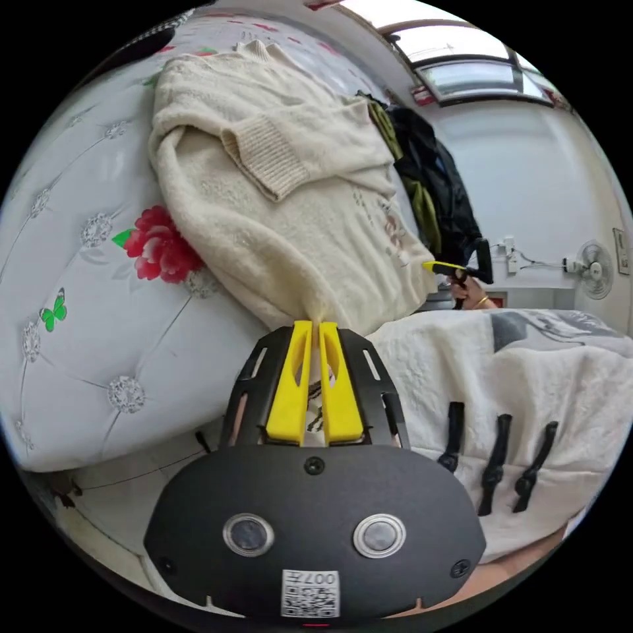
1. Need depth of the spot at x=157, y=357 from the camera.
Around 127 millimetres.
2. Camera-to-spot at x=156, y=295 range?
Around 131 millimetres.
3. Give me the depth of the spot at x=193, y=327.
Around 152 millimetres.
4. How long would a straight line from the spot at x=157, y=357 to the spot at x=156, y=295 be?
Around 57 millimetres.
